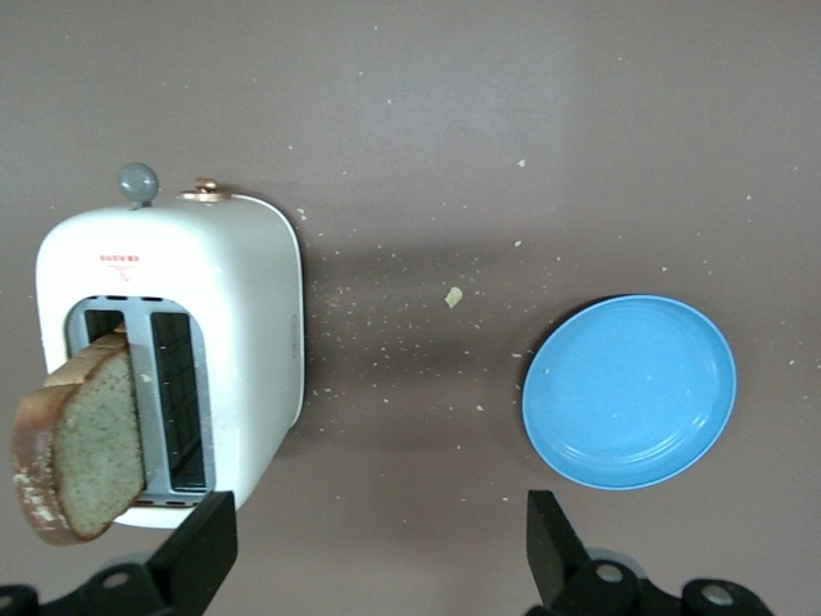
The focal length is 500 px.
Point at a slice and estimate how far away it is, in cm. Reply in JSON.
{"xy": [75, 443], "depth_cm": 27.1}
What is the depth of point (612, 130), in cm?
42.2
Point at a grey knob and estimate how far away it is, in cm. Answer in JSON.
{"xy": [137, 179], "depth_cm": 30.0}
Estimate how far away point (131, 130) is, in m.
0.43
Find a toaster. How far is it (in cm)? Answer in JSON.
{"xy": [198, 270], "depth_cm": 29.7}
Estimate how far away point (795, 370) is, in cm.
47.8
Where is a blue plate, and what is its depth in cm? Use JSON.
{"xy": [629, 401], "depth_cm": 48.4}
